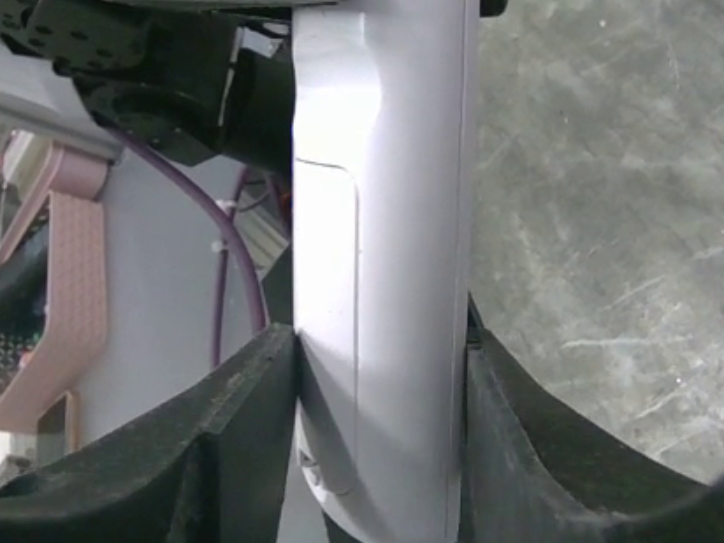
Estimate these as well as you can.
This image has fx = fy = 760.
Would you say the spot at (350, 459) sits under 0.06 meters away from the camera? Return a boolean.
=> false
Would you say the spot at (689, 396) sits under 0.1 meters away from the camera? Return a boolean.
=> false
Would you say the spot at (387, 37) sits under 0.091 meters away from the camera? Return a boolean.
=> false
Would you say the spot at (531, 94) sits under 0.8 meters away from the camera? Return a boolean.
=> true
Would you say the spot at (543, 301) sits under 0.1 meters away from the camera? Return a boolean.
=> false
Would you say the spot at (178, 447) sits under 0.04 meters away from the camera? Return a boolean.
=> false
